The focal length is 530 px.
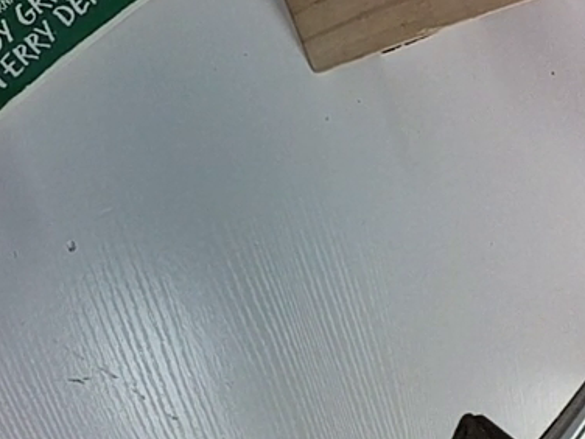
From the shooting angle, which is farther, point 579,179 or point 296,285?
point 579,179

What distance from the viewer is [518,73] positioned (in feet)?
1.391

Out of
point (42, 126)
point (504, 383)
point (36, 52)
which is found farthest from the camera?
point (504, 383)

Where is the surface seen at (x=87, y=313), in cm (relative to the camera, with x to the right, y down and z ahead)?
(-9.2, 4.4, 22.6)

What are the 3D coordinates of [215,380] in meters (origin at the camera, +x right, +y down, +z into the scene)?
(-0.038, 0.083, 0.262)

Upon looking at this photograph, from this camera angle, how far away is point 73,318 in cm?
22.3

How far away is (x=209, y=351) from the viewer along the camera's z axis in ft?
0.854

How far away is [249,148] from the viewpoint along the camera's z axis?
27.3 centimetres

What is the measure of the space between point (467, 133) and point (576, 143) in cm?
19.2

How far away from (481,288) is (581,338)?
20.5cm

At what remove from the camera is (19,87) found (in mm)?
185

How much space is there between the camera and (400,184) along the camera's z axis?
1.100ft

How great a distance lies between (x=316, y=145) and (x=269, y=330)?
106 millimetres

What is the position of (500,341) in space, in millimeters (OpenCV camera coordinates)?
(169, 99, 402)

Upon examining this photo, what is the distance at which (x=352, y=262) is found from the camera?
1.023 ft

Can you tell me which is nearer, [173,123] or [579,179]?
[173,123]

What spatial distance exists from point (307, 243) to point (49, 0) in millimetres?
182

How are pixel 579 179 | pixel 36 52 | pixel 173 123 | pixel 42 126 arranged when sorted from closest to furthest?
pixel 36 52 → pixel 42 126 → pixel 173 123 → pixel 579 179

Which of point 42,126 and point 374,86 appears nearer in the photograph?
point 42,126

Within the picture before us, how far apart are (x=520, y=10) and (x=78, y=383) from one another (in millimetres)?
459

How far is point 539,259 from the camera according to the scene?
17.12 inches

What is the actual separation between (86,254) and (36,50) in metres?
0.093

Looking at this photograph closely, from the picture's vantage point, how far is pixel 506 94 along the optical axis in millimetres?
409
